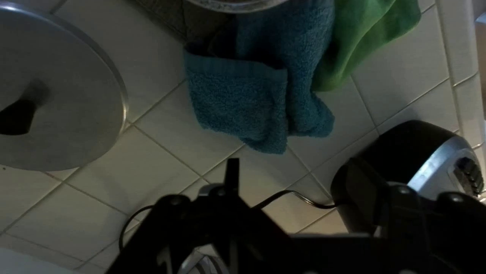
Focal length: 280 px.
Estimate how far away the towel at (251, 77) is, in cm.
24.9
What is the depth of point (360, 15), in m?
0.237
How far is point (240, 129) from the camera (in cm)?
28.3
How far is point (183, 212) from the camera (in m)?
0.108
